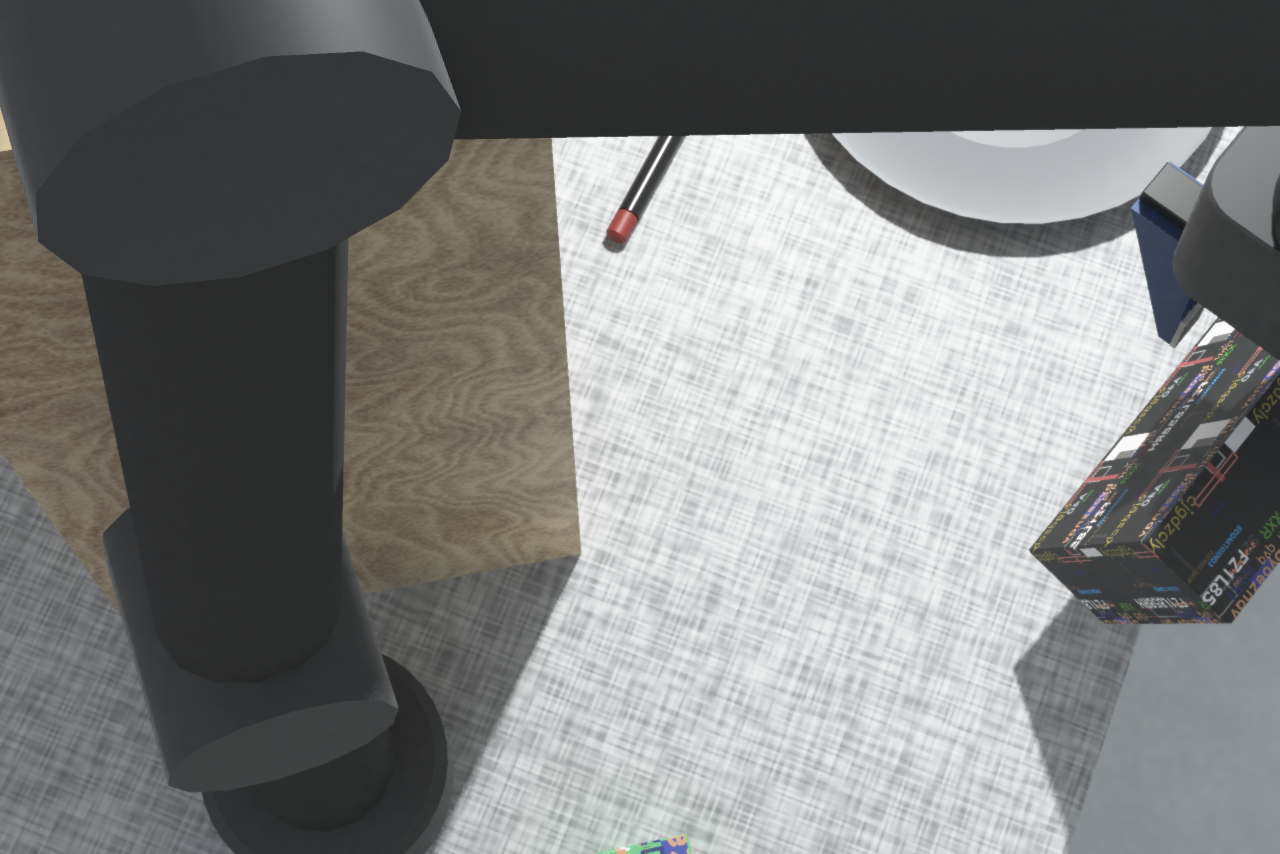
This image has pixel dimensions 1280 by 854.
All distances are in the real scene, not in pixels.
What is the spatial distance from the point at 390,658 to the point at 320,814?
0.227 feet

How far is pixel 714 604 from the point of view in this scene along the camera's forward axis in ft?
2.798

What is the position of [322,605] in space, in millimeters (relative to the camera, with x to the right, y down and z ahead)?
(-78, 44, 588)

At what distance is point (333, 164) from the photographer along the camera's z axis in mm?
352

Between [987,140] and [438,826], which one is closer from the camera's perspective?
[438,826]

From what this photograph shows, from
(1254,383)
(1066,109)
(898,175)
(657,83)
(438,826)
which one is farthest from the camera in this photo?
(898,175)

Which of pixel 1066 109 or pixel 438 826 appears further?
pixel 438 826

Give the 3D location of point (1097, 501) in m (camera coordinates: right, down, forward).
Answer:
(0.152, 0.025, 0.797)

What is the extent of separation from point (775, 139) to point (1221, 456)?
247 mm

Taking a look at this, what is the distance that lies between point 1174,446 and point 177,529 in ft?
1.246

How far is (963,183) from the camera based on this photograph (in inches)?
35.31

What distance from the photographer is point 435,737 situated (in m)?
0.801

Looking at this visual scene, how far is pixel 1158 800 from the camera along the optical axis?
5.500ft

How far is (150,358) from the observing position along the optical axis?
431mm

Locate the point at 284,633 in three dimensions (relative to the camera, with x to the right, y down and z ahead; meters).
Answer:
(-0.086, 0.050, 0.582)

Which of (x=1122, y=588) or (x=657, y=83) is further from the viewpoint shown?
(x=1122, y=588)

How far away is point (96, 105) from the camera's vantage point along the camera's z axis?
12.64 inches

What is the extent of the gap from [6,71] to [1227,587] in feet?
1.625

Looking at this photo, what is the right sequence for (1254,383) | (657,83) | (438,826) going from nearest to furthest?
(657,83) < (1254,383) < (438,826)

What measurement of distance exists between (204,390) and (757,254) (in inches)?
18.94

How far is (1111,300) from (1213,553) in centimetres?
17.7

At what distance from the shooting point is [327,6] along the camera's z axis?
32.6 centimetres

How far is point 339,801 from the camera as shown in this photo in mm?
757
